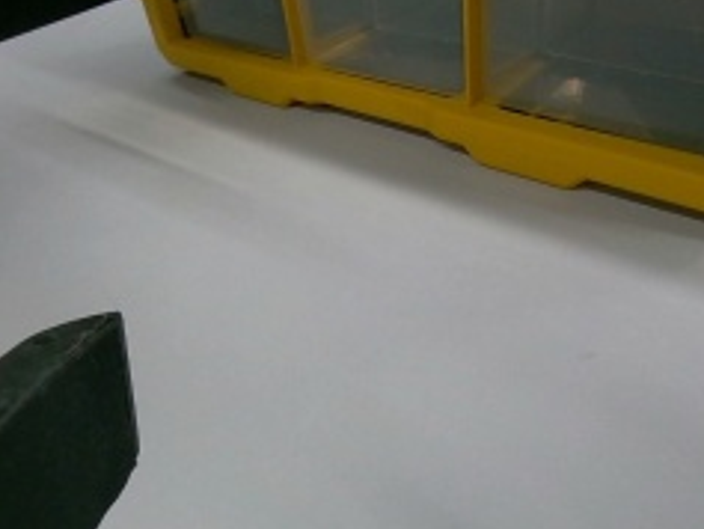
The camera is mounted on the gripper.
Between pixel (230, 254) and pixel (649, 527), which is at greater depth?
pixel (230, 254)
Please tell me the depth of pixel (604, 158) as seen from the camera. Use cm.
27 cm
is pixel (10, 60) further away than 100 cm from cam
no
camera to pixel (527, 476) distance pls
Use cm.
18 cm
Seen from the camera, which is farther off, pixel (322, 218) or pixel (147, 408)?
pixel (322, 218)
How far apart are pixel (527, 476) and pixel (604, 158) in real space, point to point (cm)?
15 cm
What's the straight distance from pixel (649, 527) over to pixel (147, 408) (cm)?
16 cm
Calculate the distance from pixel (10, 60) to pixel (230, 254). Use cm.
39 cm
